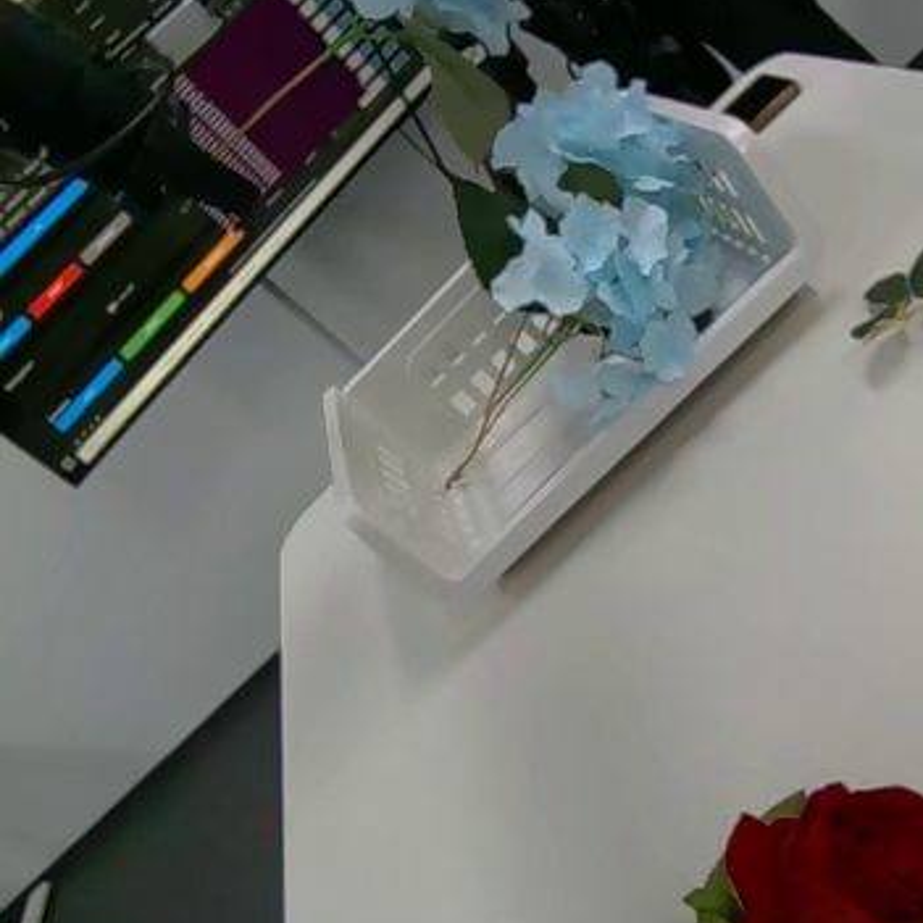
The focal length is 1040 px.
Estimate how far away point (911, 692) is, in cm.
44.6
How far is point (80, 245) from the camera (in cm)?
178.6
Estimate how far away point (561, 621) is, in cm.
66.0
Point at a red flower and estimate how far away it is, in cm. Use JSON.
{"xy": [848, 903], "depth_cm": 33.3}
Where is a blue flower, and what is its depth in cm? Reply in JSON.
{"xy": [545, 272], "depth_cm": 63.5}
